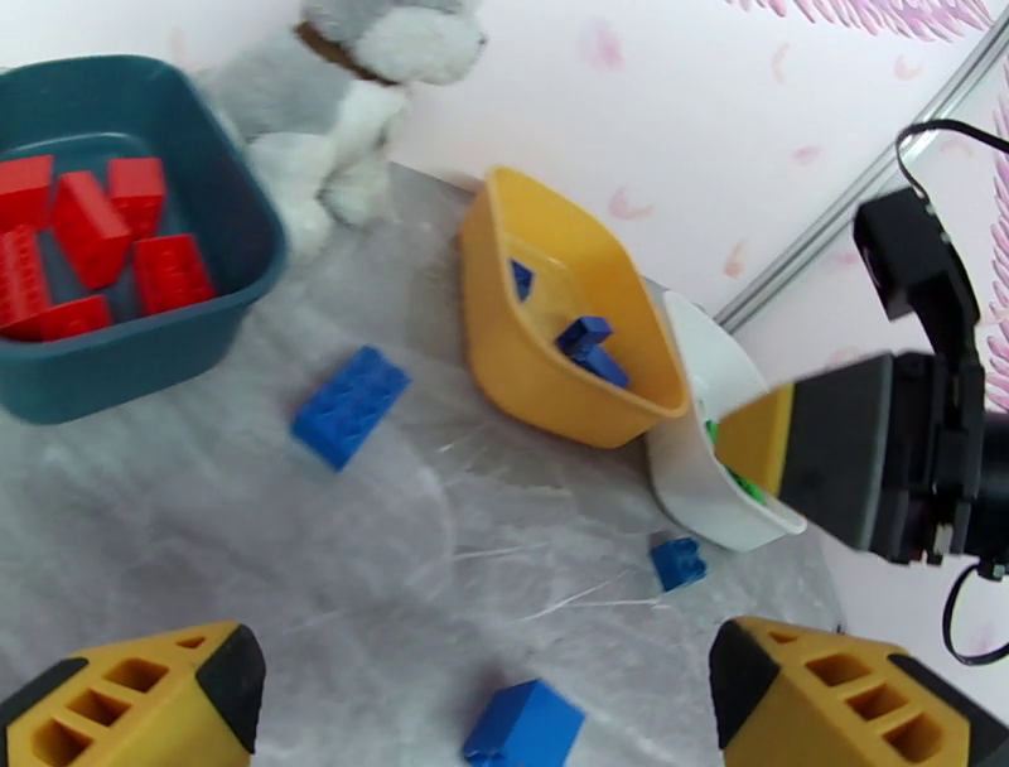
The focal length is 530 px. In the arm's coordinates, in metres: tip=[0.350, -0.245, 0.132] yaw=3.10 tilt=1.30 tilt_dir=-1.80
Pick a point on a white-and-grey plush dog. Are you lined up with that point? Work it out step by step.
White-and-grey plush dog: pixel (353, 90)
Where the gripper would land if it went straight down: (309, 711)
Error right in the image ≈ -0.082 m (measured in the arm's xy plane; from this camera angle, the point appears right of the landing spot)
Error up in the image ≈ 0.266 m
Image right, in the arm's axes = (cos(yaw), sin(yaw)) = (cos(3.10), sin(3.10)) = (-0.999, 0.042)
Image up, in the arm's axes = (-sin(yaw), cos(yaw)) = (-0.042, -0.999)
Move = error right × image right + error up × image up = -0.082 × (-0.999, 0.042) + 0.266 × (-0.042, -0.999) = (0.071, -0.269) m
New position = tip + move = (0.350, -0.245) + (0.071, -0.269) = (0.421, -0.514) m
Length of the move = √(0.071² + (-0.269)²) = 0.278 m
Lined up (within 0.02 m)? 0.278 ≥ 0.02, so no
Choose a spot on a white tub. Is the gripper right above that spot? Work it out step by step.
White tub: pixel (706, 493)
Where the gripper would land if it went straight down: (309, 711)
Error right in the image ≈ 0.236 m
Error up in the image ≈ 0.160 m
Image right, in the arm's axes = (cos(yaw), sin(yaw)) = (cos(3.10), sin(3.10)) = (-0.999, 0.042)
Image up, in the arm's axes = (-sin(yaw), cos(yaw)) = (-0.042, -0.999)
Move = error right × image right + error up × image up = 0.236 × (-0.999, 0.042) + 0.160 × (-0.042, -0.999) = (-0.242, -0.150) m
New position = tip + move = (0.350, -0.245) + (-0.242, -0.150) = (0.108, -0.395) m
Length of the move = √((-0.242)² + (-0.150)²) = 0.285 m
Lined up (within 0.02 m)? 0.285 ≥ 0.02, so no
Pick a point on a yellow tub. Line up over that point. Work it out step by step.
Yellow tub: pixel (505, 329)
Where the gripper would land if it went straight down: (309, 711)
Error right in the image ≈ 0.058 m
Error up in the image ≈ 0.208 m
Image right, in the arm's axes = (cos(yaw), sin(yaw)) = (cos(3.10), sin(3.10)) = (-0.999, 0.042)
Image up, in the arm's axes = (-sin(yaw), cos(yaw)) = (-0.042, -0.999)
Move = error right × image right + error up × image up = 0.058 × (-0.999, 0.042) + 0.208 × (-0.042, -0.999) = (-0.067, -0.205) m
New position = tip + move = (0.350, -0.245) + (-0.067, -0.205) = (0.283, -0.450) m
Length of the move = √((-0.067)² + (-0.205)²) = 0.216 m
Already lined up (within 0.02 m)? 0.216 ≥ 0.02, so no
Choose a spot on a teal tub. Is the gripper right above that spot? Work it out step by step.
Teal tub: pixel (189, 329)
Where the gripper would land if it went straight down: (309, 711)
Error right in the image ≈ -0.089 m
Error up in the image ≈ 0.111 m
Image right, in the arm's axes = (cos(yaw), sin(yaw)) = (cos(3.10), sin(3.10)) = (-0.999, 0.042)
Image up, in the arm's axes = (-sin(yaw), cos(yaw)) = (-0.042, -0.999)
Move = error right × image right + error up × image up = -0.089 × (-0.999, 0.042) + 0.111 × (-0.042, -0.999) = (0.084, -0.115) m
New position = tip + move = (0.350, -0.245) + (0.084, -0.115) = (0.434, -0.360) m
Length of the move = √(0.084² + (-0.115)²) = 0.142 m
Lined up (within 0.02 m)? 0.142 ≥ 0.02, so no
